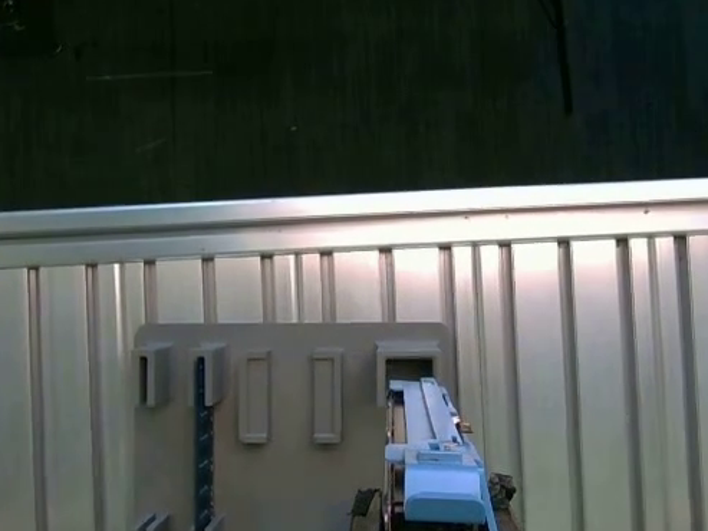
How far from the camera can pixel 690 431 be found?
361 millimetres

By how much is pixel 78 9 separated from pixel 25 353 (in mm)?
1110

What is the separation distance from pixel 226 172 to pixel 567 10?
2.633 ft

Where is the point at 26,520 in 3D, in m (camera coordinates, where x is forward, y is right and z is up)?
(0.386, -0.217, -0.169)

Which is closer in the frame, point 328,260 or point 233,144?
point 328,260

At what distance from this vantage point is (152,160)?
122.9cm

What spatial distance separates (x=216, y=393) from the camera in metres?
0.36

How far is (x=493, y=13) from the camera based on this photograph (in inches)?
47.11

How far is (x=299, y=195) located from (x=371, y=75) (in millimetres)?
296

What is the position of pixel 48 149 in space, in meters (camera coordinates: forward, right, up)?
(1.244, -0.642, 0.243)

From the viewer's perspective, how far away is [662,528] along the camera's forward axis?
0.36 m

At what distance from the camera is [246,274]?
384mm

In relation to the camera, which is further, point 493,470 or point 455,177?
point 455,177

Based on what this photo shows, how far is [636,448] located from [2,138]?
134.1 cm

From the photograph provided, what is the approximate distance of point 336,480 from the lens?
366 millimetres

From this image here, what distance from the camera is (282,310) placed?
38.1 centimetres

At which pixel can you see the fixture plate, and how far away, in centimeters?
[297, 501], 36.8 centimeters
